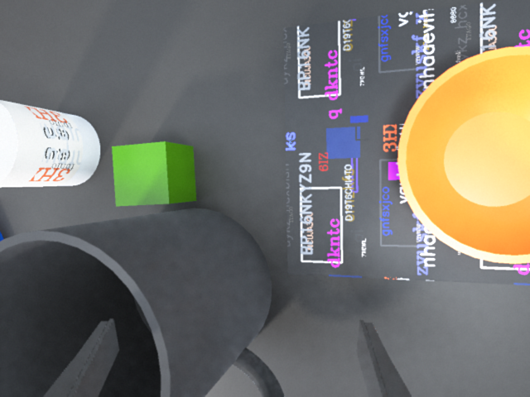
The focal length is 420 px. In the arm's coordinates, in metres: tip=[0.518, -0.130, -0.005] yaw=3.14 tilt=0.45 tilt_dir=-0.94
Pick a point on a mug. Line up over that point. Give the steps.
Mug: pixel (175, 286)
Spot straight below the gripper: (297, 273)
Gap right in the image ≈ -0.024 m
Gap up in the image ≈ 0.012 m (as if seen from straight overhead; perspective puts the point's pixel below the landing spot)
Image right, in the arm's axes = (cos(yaw), sin(yaw)) = (cos(3.14), sin(3.14)) = (-1.000, 0.002)
Image up, in the arm's axes = (-sin(yaw), cos(yaw)) = (-0.002, -1.000)
Move = gap right × image right + gap up × image up = -0.024 × (-1.000, 0.002) + 0.012 × (-0.002, -1.000) = (0.024, -0.012) m
Target = tip + move = (0.518, -0.130) + (0.024, -0.012) = (0.542, -0.142) m
Length of the move = √(0.024² + (-0.012)²) = 0.027 m
Lined up already (within 0.02 m)? 0.027 ≥ 0.02, so no
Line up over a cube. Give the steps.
Cube: pixel (153, 174)
Spot straight below the gripper: (297, 273)
Gap right in the image ≈ -0.069 m
Gap up in the image ≈ 0.050 m
Image right, in the arm's axes = (cos(yaw), sin(yaw)) = (cos(3.14), sin(3.14)) = (-1.000, 0.002)
Image up, in the arm's axes = (-sin(yaw), cos(yaw)) = (-0.002, -1.000)
Move = gap right × image right + gap up × image up = -0.069 × (-1.000, 0.002) + 0.050 × (-0.002, -1.000) = (0.069, -0.050) m
Target = tip + move = (0.518, -0.130) + (0.069, -0.050) = (0.587, -0.180) m
Length of the move = √(0.069² + (-0.050)²) = 0.085 m
Lined up already (within 0.02 m)? 0.085 ≥ 0.02, so no
